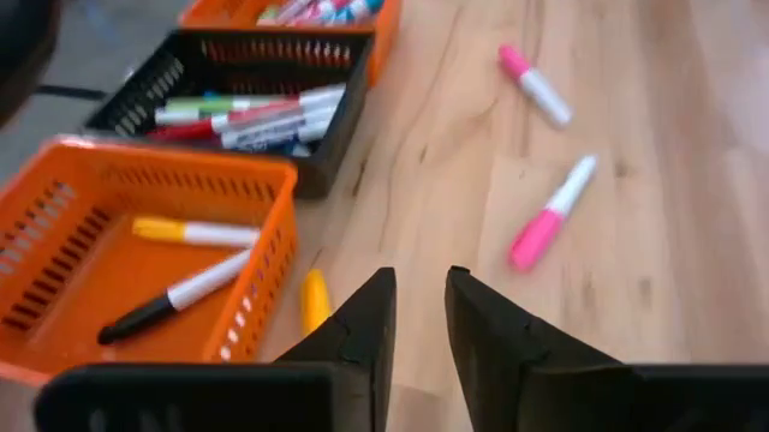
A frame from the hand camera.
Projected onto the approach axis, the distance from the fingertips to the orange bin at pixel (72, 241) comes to 11.0 cm.
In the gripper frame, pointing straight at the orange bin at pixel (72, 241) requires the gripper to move down.
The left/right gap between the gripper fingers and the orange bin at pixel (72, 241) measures 19.4 cm to the left.
